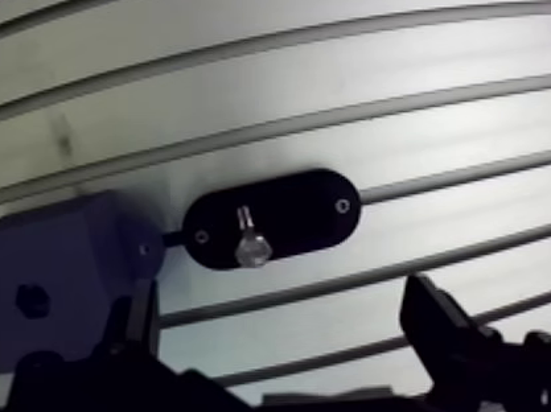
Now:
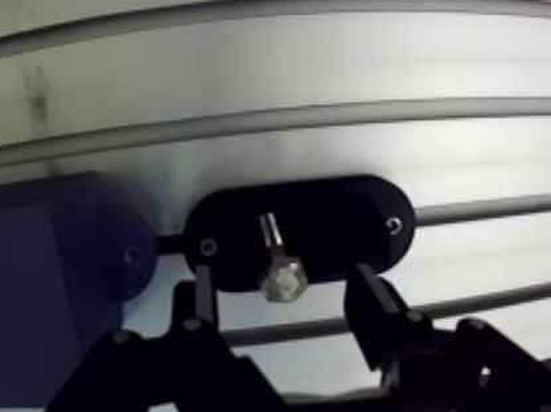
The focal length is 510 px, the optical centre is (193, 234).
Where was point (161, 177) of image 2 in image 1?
[162, 189]
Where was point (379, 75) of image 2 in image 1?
[318, 92]
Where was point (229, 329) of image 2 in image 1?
[226, 301]
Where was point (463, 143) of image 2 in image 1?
[394, 134]
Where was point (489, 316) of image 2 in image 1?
[442, 272]
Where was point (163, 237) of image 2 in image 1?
[167, 234]
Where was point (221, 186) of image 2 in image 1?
[207, 191]
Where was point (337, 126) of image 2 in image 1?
[289, 134]
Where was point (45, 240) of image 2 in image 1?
[81, 236]
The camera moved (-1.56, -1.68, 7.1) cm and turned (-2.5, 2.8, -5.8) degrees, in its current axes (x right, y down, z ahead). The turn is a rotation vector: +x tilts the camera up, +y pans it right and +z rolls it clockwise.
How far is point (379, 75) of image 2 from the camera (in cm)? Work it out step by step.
In image 1: (318, 92)
Lens distortion: too large to triangulate
Depth ≈ 20.4 cm
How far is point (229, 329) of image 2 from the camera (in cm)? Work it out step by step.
In image 1: (226, 301)
Lens distortion: small
Corrected for the turn = (226, 301) rotated by (2.5, -2.8, 5.8) degrees = (195, 280)
Shift in y = 280 − 329 = -49 px
Pixels from centre = 280 − 234 = 46 px
Depth = (focal length × move down − pixels from centre × move ahead) ÷ shift = (510 × (-1.68) − 46 × 7.1) ÷ (-49) = (-856.8 − 326.6) ÷ (-49) = -1183.4 ÷ (-49) = 24.2 cm
